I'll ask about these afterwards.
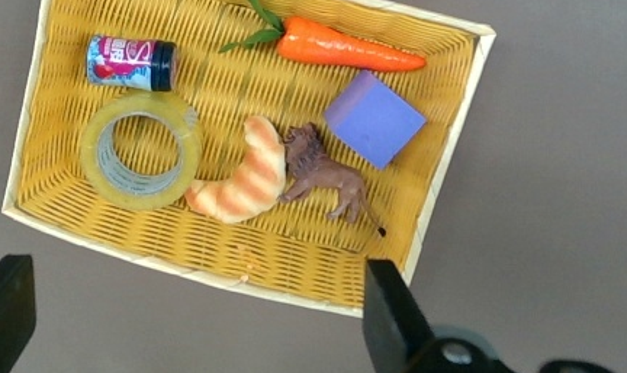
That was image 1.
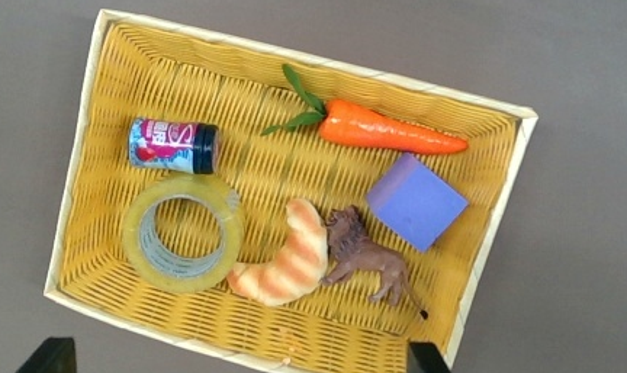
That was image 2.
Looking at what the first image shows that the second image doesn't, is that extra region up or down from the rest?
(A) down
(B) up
A
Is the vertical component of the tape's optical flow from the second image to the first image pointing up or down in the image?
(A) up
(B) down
A
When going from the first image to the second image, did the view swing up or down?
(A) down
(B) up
B
